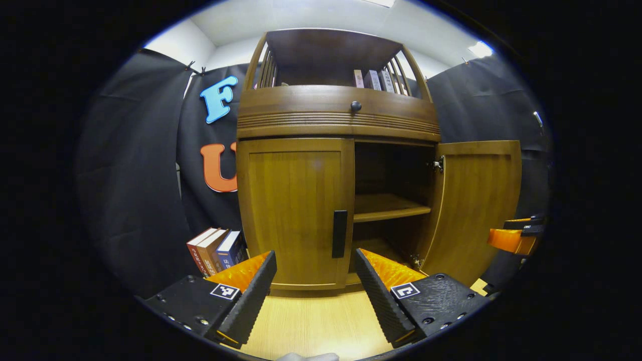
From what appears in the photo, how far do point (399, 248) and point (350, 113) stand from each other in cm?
62.2

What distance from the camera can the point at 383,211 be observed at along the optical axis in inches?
16.24

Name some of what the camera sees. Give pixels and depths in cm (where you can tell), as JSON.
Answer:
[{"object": "shoe cabinet", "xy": [337, 113], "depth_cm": 32.9}, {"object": "bench", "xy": [316, 323]}]

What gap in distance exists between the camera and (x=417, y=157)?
46.0 centimetres

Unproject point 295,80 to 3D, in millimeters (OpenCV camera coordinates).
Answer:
(-117, -570, 637)

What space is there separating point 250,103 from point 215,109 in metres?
0.615

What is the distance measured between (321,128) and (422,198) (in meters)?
0.399

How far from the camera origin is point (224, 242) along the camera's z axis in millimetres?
389

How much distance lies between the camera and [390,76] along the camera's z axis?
510 millimetres

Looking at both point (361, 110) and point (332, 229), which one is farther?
point (332, 229)

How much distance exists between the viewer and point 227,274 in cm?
8.7

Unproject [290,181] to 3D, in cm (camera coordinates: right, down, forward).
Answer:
(-6.3, -0.2, 34.8)

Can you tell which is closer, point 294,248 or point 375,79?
point 294,248

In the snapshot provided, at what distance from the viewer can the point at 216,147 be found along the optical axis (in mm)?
709

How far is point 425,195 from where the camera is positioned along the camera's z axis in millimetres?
426

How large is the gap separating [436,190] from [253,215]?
499mm

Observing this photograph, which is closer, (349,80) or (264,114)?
(264,114)

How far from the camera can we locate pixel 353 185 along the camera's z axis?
36.2cm
